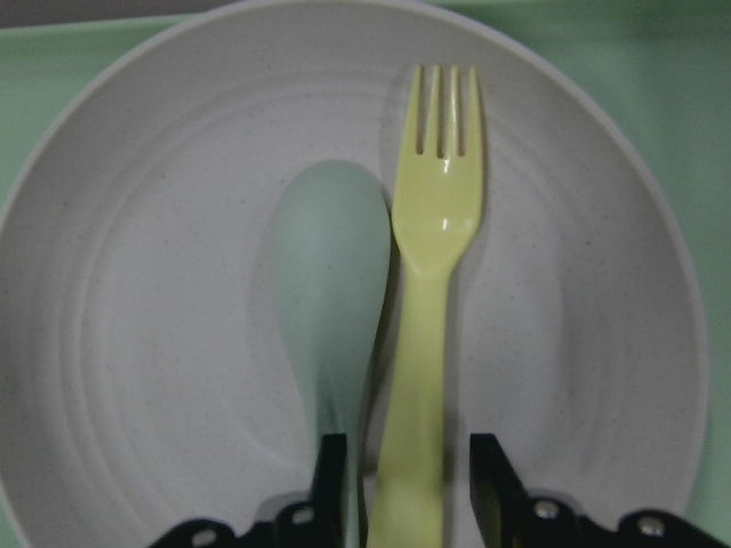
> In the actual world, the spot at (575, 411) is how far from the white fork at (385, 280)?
White fork not found.
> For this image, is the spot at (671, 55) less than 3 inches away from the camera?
No.
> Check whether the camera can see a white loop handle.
No.
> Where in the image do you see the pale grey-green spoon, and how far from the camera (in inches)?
(332, 274), 5.9 inches
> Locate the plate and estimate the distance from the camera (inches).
(137, 344), 6.8 inches
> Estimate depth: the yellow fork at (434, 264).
6.0 inches.
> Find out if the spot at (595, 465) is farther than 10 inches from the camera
No.
